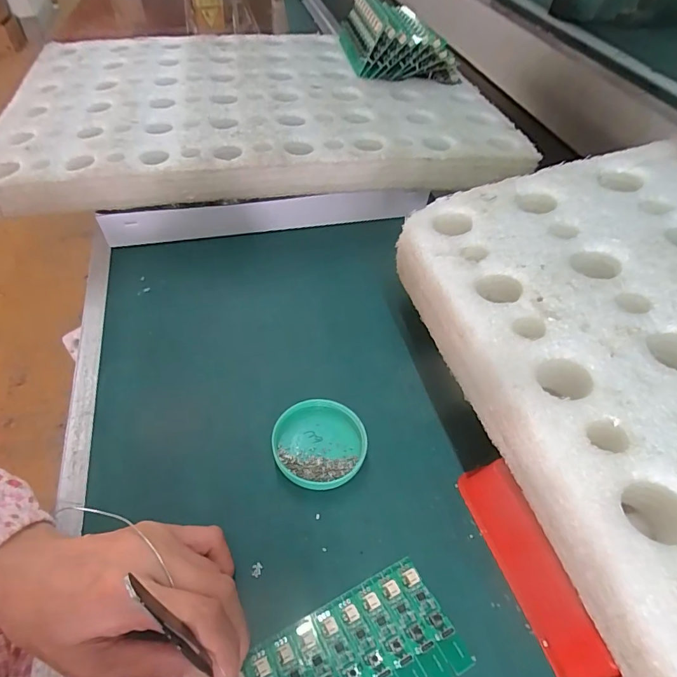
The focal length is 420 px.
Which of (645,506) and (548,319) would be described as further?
(548,319)

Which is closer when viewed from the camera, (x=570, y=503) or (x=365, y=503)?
(x=570, y=503)

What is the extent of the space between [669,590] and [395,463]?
15.9 centimetres

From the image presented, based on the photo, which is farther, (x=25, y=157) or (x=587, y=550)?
(x=25, y=157)

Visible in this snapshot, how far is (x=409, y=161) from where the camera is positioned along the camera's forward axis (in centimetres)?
43.5

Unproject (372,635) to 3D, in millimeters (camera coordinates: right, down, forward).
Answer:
(19, 168, 224)

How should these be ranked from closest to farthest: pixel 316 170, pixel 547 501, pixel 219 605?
pixel 219 605 < pixel 547 501 < pixel 316 170

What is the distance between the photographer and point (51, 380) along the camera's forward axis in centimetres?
122.8

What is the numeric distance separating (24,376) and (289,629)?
141.0 centimetres

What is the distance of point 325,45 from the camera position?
0.62m

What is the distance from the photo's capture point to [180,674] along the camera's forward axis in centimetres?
18.0

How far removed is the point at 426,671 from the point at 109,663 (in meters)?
0.16

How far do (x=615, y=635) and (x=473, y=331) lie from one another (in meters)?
0.15

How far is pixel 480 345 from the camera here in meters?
0.25

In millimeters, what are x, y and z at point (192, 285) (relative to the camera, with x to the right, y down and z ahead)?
(-147, -51, 416)

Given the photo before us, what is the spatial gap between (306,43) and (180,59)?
170 millimetres

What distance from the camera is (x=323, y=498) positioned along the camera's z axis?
276 millimetres

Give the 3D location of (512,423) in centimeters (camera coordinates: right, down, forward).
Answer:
(8.8, 4.6, 22.5)

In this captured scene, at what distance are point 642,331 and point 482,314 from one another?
0.261ft

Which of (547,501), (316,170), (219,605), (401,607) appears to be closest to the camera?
(219,605)

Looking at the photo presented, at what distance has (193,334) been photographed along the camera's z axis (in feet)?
1.23

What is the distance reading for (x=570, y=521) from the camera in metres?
0.19

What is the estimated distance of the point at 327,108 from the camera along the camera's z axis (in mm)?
495
